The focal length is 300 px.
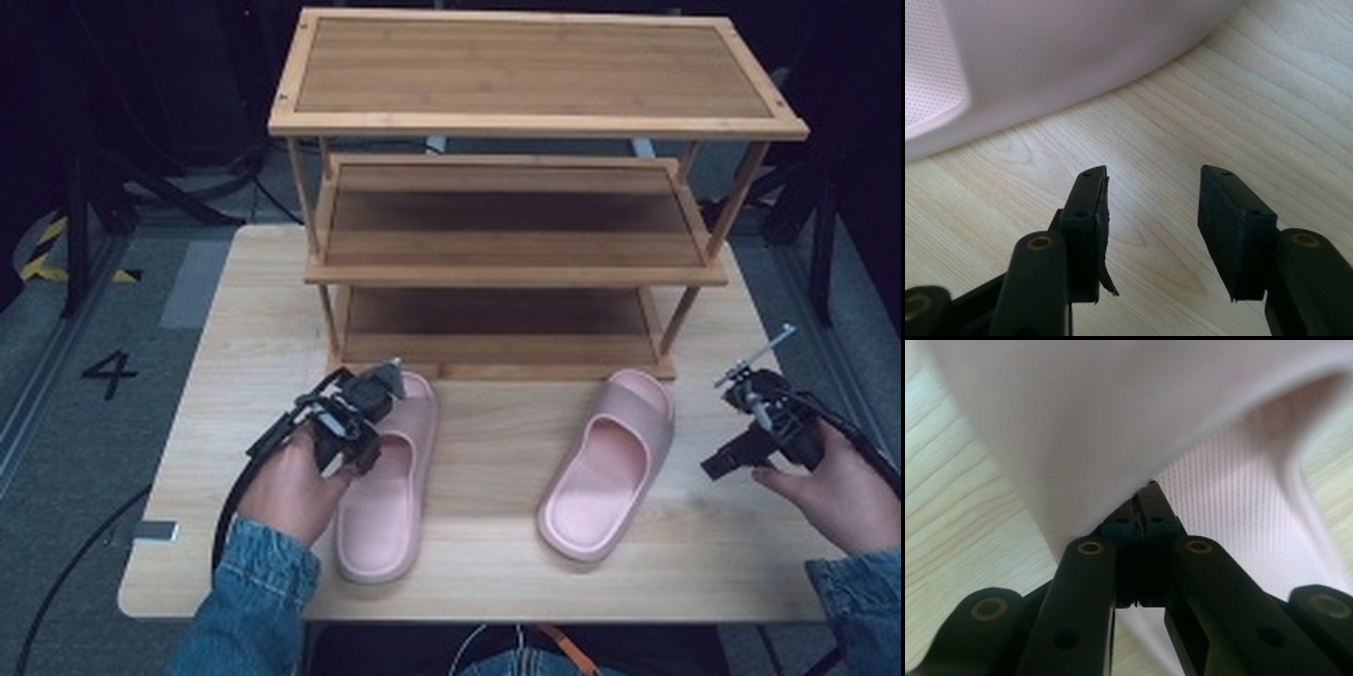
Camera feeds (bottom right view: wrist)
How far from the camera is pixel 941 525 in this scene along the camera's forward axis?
133 mm

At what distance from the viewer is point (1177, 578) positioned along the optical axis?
77mm

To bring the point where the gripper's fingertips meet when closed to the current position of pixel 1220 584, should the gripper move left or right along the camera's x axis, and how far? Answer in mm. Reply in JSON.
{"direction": "right", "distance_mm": 23}

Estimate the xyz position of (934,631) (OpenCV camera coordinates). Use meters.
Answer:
(-0.097, 0.062, 0.144)

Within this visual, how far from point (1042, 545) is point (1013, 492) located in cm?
2.8

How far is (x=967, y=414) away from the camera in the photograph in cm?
12.4

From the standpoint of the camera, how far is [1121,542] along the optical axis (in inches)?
3.47

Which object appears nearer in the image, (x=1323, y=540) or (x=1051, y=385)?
(x=1051, y=385)

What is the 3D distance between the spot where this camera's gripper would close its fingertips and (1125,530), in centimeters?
2.3

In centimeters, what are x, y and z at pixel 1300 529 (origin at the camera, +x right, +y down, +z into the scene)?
(8.1, 1.0, 15.0)

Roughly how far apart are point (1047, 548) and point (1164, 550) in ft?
0.24

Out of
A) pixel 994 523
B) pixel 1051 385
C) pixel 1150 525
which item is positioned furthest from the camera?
pixel 994 523

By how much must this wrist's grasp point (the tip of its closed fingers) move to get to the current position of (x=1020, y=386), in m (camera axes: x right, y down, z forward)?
(-0.037, -0.040, 0.002)

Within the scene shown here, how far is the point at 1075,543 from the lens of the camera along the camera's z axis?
0.268 feet

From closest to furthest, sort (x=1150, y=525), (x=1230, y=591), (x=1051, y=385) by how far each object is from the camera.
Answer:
(x=1230, y=591) < (x=1150, y=525) < (x=1051, y=385)

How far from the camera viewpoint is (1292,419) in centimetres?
13.8

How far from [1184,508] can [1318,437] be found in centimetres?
6.7

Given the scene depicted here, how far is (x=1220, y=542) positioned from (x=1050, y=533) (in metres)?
0.08

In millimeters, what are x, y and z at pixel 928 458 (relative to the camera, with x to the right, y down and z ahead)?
(-88, -22, 126)

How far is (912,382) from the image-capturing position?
4.67 inches

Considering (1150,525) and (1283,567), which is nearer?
(1150,525)

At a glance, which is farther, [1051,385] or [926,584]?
[926,584]

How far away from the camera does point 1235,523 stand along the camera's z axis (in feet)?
0.48

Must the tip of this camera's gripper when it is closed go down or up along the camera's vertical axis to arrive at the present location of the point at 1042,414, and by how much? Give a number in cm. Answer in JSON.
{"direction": "up", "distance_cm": 3.1}

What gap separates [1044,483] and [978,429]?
1.46 inches

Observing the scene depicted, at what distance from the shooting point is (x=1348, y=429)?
0.465 ft
